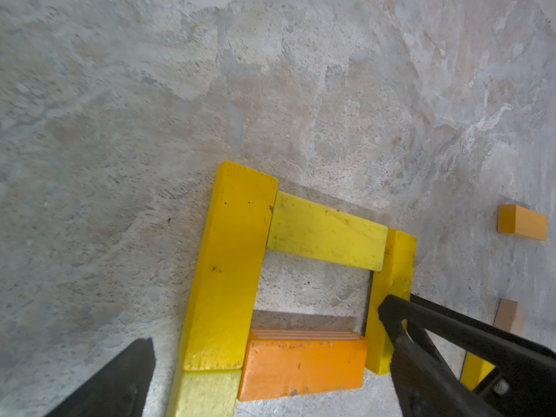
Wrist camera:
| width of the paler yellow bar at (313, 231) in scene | 2.8 cm |
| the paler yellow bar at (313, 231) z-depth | 13.7 cm |
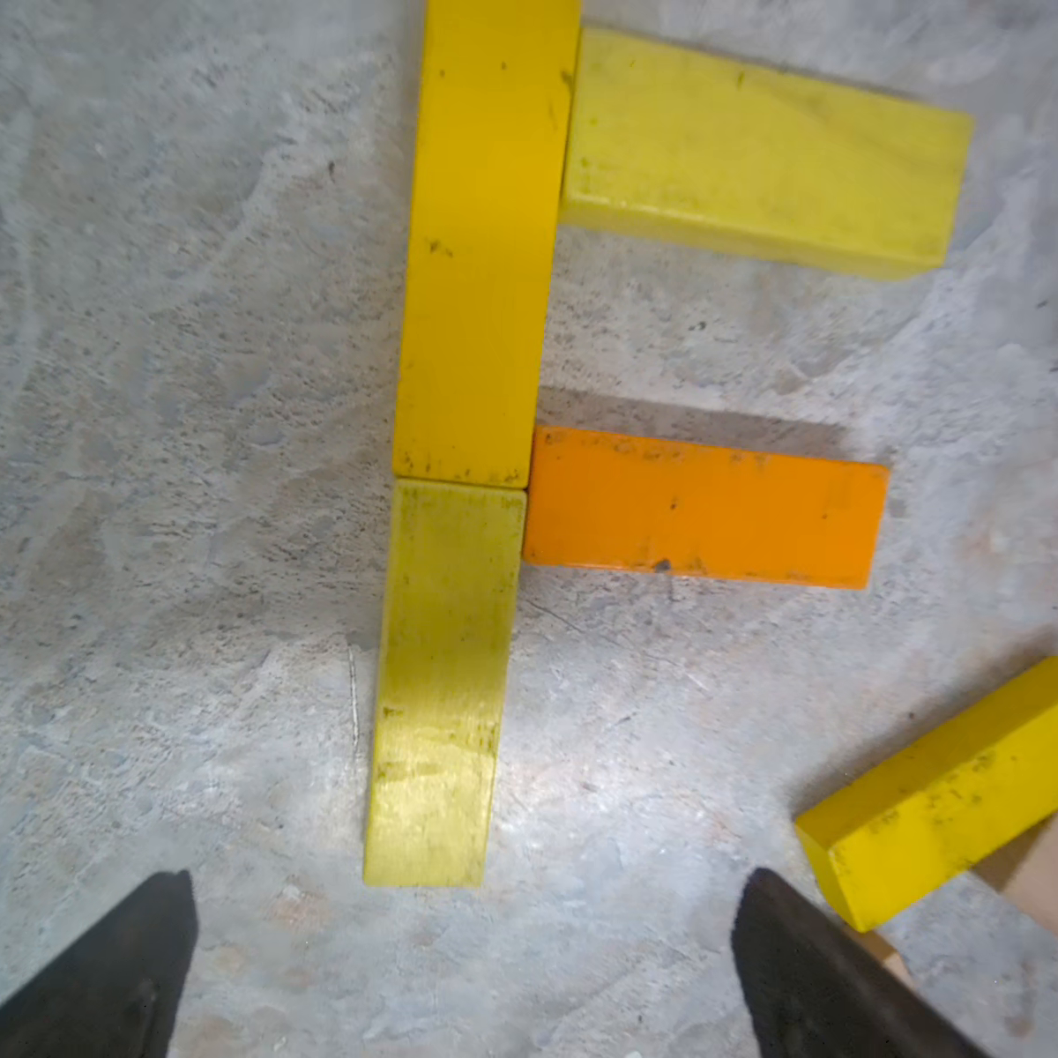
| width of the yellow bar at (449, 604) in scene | 2.8 cm |
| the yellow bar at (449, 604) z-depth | 12.6 cm |
